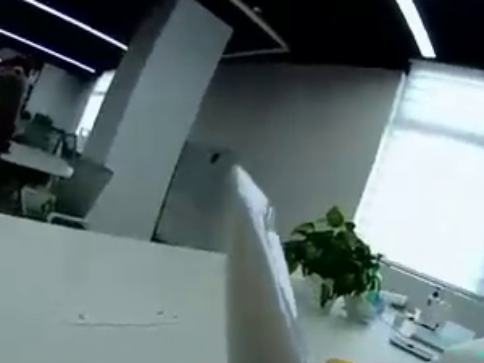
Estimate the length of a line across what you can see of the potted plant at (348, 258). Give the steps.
Physical size ≈ 23.2 cm
Opposite edges: (316, 285), (366, 244)
Apparent size = √((366 − 316)² + (285 − 244)²) = 65 px
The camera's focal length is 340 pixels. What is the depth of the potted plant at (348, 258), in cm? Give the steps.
Distance from the camera = focal length × physical size / apparent size = 340 × 23.2 / 65 = 121.4 cm
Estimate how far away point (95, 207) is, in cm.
262.0
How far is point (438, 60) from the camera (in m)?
2.64
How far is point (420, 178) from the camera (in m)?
2.56
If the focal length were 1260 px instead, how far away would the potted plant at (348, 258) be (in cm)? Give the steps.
Distance from the camera = focal length × physical size / apparent size = 1260 × 23.2 / 65 = 449.7 cm
